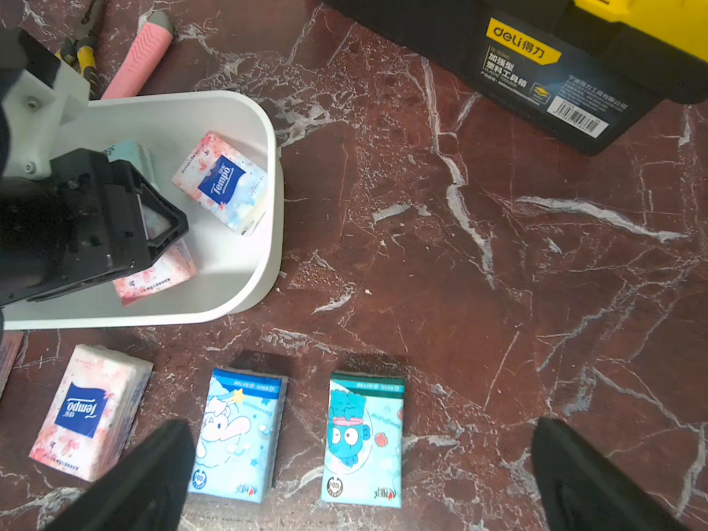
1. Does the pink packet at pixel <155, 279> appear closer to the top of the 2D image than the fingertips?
yes
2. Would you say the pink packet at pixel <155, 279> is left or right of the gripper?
left
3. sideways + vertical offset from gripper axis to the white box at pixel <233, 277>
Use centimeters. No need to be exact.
11 centimeters to the left, then 8 centimeters down
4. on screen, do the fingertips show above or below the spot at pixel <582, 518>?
above
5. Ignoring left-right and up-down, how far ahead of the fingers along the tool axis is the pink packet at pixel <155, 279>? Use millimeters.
172 millimeters
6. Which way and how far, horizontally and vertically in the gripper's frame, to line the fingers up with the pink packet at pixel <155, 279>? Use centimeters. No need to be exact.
16 centimeters to the left, then 7 centimeters down
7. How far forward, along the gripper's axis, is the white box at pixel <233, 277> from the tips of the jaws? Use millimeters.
191 millimeters
